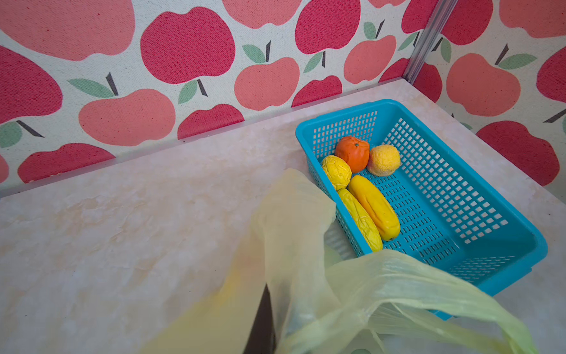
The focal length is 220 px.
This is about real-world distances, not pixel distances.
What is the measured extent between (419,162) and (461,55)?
408mm

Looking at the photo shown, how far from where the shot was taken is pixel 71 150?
46.9 centimetres

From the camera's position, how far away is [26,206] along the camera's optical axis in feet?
1.40

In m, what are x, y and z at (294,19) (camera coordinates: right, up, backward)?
(0.027, 0.339, -0.482)

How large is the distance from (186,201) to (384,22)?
26.53 inches

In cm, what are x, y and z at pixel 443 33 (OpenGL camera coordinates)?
(48.2, 40.5, -64.8)

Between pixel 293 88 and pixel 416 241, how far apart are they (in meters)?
0.46

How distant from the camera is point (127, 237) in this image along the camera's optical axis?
40.5 centimetres

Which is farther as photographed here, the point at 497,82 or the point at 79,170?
the point at 497,82

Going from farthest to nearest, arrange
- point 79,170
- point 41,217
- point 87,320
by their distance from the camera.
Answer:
1. point 79,170
2. point 41,217
3. point 87,320

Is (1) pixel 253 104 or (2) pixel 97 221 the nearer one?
(2) pixel 97 221

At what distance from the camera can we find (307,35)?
0.52 metres

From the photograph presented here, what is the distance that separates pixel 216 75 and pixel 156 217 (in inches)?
12.64

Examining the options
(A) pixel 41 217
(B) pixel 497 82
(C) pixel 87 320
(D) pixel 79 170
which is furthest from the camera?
(B) pixel 497 82

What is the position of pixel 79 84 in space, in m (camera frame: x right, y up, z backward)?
(-0.389, 0.165, -0.393)

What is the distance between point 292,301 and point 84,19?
19.89 inches

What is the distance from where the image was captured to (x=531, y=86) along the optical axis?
52.1 cm

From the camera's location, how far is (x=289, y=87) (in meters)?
0.61

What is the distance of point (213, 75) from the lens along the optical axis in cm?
49.1

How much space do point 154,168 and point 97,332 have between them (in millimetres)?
288

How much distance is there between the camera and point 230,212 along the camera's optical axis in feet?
1.45

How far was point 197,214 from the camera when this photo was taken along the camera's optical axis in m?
0.44

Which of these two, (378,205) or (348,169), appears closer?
(378,205)
